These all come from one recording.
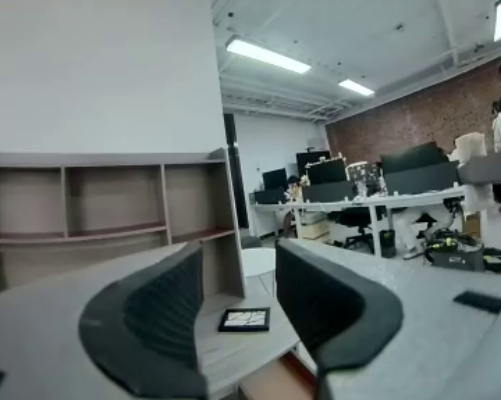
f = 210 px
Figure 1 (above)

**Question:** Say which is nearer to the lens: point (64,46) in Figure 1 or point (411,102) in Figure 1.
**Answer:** Point (64,46) in Figure 1.

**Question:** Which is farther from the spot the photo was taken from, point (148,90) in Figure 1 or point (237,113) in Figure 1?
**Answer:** Point (237,113) in Figure 1.

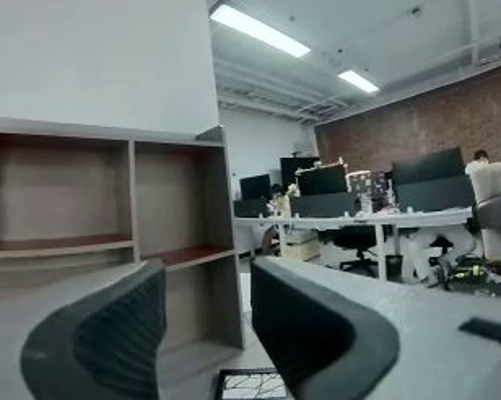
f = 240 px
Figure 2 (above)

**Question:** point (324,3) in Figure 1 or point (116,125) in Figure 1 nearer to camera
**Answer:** Point (116,125) in Figure 1.

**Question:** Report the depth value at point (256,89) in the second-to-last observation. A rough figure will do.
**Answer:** Approx. 3.2 metres.

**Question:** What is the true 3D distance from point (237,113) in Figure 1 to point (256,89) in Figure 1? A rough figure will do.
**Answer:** Approx. 1.1 metres.

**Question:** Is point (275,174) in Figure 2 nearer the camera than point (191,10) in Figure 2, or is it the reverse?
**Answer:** Point (191,10) in Figure 2.

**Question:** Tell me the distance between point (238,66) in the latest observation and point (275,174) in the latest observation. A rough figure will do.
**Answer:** Approx. 2.6 metres.

